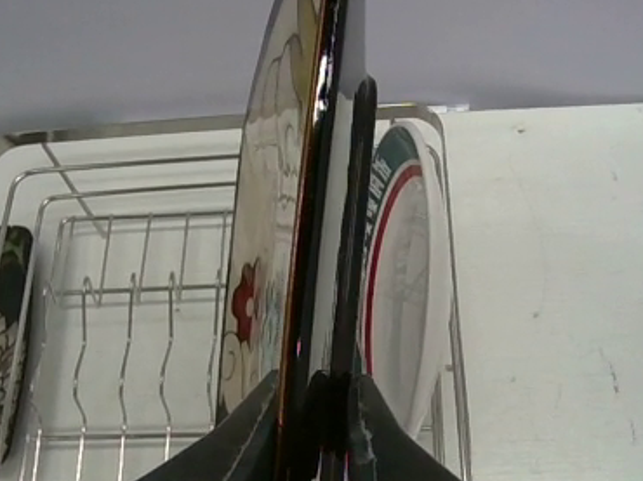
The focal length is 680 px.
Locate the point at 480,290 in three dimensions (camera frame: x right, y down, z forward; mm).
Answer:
(117, 37, 495)

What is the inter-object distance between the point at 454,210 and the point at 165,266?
0.228 metres

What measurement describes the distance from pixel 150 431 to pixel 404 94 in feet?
1.084

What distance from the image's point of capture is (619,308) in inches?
18.70

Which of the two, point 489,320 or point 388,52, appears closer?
point 489,320

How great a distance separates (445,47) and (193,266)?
0.252 m

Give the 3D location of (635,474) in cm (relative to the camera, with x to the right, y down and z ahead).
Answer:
(20.5, 15.3, 42.2)

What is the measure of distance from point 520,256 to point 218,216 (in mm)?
237

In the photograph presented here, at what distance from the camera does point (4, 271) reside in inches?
21.14

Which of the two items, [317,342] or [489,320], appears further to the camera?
[489,320]

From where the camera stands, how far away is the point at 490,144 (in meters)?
0.551

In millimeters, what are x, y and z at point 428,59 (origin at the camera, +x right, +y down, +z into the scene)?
(81, -136, 529)

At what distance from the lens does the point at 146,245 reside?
0.547m

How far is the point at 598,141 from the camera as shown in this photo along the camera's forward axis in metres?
0.539

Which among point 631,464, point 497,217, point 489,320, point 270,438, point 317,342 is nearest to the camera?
point 270,438

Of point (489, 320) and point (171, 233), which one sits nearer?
point (489, 320)

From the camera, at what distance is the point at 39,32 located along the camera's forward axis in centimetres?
51.4

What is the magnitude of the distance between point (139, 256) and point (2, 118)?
18.5 centimetres

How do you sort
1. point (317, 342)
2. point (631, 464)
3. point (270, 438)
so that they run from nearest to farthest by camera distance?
1. point (270, 438)
2. point (317, 342)
3. point (631, 464)

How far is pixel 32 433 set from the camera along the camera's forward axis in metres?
0.487

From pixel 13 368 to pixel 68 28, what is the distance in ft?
0.806

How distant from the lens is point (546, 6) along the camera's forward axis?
1.568 ft

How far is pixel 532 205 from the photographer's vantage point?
521mm
